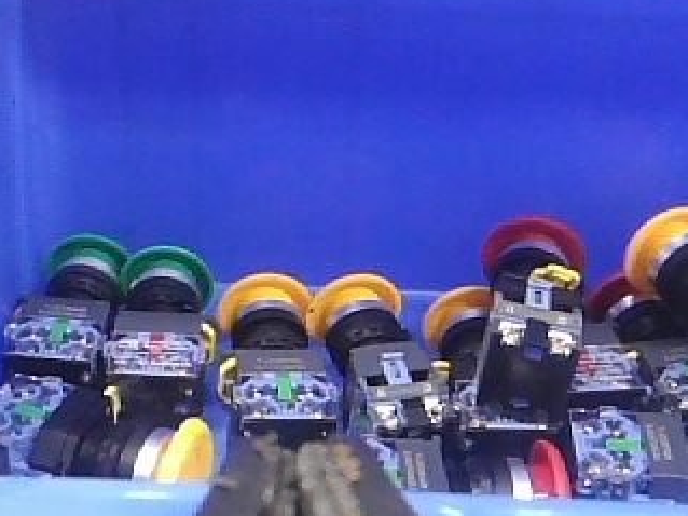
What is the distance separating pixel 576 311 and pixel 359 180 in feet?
0.374

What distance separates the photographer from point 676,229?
16.45 inches

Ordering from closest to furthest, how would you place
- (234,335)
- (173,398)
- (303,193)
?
(173,398) < (234,335) < (303,193)

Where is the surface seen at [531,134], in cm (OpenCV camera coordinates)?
(7.5, -4.9, 43.3)

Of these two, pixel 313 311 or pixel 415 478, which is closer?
pixel 415 478

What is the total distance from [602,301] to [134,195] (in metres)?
0.196

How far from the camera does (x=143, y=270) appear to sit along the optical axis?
41.4 cm

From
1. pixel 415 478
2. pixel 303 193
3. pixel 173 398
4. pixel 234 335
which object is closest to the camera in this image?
pixel 415 478

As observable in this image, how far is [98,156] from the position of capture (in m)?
0.425

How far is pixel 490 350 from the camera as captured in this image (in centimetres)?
35.8

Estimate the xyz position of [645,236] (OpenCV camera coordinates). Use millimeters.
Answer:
(117, -8, 421)

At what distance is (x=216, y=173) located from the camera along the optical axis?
43.3cm

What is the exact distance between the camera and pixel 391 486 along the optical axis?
10.0 centimetres

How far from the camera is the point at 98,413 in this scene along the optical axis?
343 millimetres

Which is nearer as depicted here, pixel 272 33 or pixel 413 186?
pixel 272 33

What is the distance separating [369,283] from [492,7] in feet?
0.373

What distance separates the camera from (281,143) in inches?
16.88

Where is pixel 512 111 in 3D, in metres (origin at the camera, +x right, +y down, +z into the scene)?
(0.067, -0.058, 0.428)

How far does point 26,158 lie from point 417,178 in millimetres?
156

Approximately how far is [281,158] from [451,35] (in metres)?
0.083

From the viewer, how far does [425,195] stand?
444mm

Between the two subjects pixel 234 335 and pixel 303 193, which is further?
pixel 303 193

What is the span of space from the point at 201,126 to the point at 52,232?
0.074 meters
